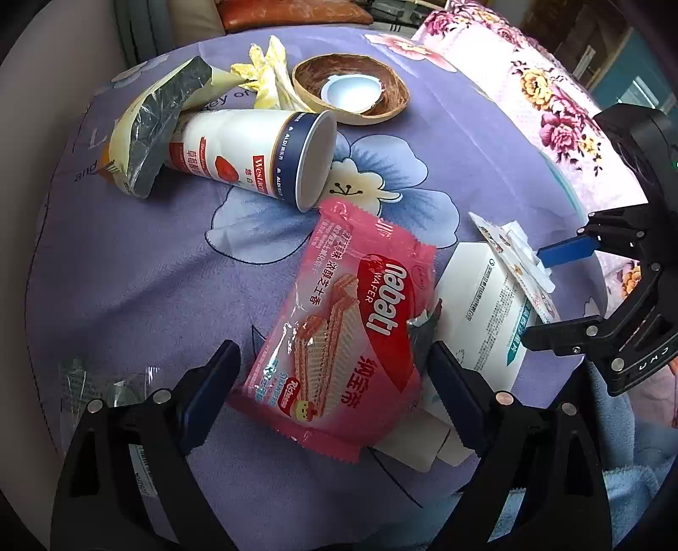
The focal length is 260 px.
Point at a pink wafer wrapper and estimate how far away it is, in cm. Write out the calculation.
Pixel: (343, 321)
Endpoints: (284, 304), (413, 365)
Apparent span = sqrt((413 - 284)**2 + (365 - 304)**2) = 143 px
Real span ~ 5.9 cm
Depth = focal length * real span / apparent span = 260 * 5.9 / 143 = 10.7 cm
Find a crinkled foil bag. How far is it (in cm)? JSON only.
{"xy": [143, 126], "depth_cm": 10.3}
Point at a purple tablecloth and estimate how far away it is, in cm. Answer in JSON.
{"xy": [126, 276], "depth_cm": 12.5}
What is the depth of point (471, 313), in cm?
12.3
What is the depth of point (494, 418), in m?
0.060
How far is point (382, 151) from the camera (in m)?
0.188
